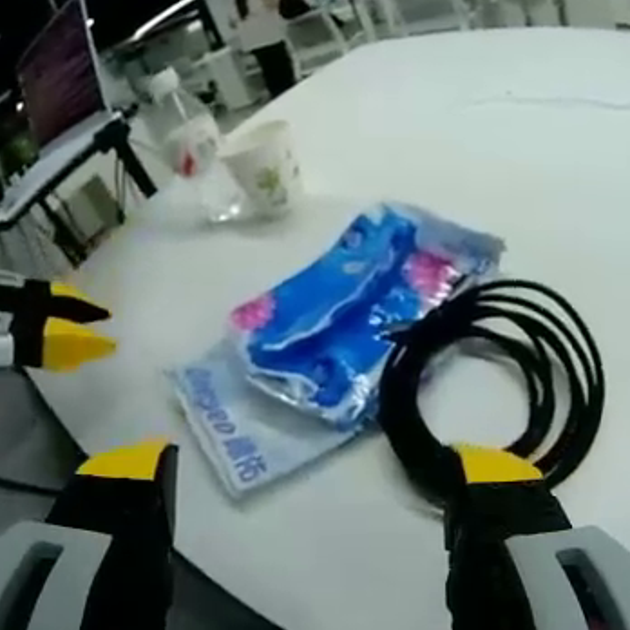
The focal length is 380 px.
The breadth of the paper cup at (259,160) is about 60 millimeters.
The paper cup at (259,160) and the small blue packet at (312,341) sit about 198 millimeters from each other.
Of the paper cup at (259,160) and the small blue packet at (312,341), the more remote from the camera is the paper cup.
